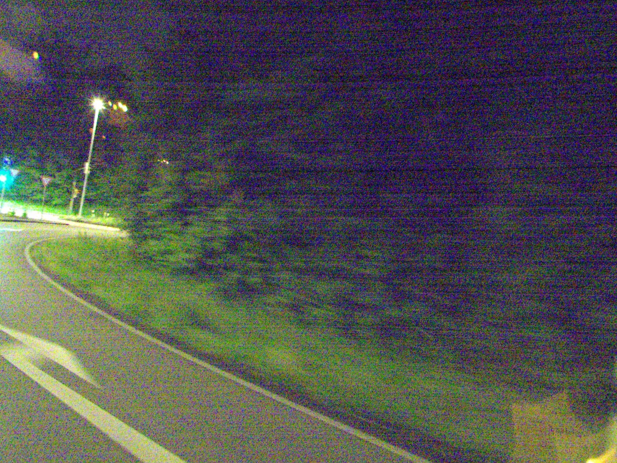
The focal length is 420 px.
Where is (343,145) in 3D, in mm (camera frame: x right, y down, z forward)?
(697, -1697, 8708)

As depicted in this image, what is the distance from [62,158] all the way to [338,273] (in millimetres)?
52112

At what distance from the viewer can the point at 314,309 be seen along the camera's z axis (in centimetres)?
800

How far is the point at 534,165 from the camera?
7.59 metres

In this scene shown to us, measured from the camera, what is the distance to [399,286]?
791 centimetres

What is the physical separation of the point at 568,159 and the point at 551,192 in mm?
3008

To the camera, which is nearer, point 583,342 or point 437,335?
point 583,342

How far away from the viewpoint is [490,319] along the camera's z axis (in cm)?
690

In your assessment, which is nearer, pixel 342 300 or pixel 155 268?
pixel 342 300

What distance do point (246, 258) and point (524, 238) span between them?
18.6 feet

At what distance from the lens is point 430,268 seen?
8185 mm

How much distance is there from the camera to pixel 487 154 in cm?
770

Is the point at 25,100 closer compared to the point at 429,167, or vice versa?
the point at 429,167

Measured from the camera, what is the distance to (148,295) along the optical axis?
808 cm

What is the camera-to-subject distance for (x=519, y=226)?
728cm

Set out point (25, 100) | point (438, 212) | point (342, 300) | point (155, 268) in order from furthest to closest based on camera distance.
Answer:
point (25, 100), point (155, 268), point (438, 212), point (342, 300)

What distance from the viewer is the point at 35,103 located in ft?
176

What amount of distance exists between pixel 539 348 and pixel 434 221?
3999 mm

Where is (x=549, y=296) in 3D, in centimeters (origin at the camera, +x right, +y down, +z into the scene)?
(361, 94, 662)

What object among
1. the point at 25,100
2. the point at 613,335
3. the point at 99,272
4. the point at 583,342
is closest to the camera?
the point at 613,335

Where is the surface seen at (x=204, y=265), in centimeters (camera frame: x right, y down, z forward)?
(-280, 87, 1094)

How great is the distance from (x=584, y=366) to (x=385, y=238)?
11.9 feet

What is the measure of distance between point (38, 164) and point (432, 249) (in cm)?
5413
